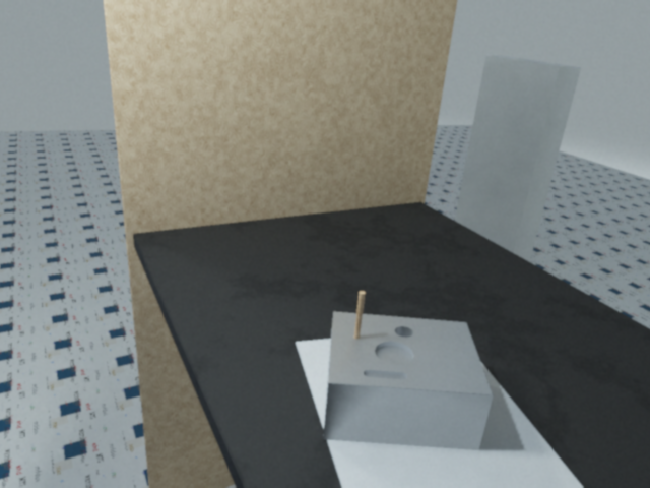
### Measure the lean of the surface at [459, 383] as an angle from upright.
approximately 90 degrees

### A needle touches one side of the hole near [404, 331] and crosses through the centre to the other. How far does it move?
approximately 0.8in

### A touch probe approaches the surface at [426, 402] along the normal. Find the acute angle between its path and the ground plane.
approximately 0 degrees

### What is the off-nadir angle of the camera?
approximately 66 degrees

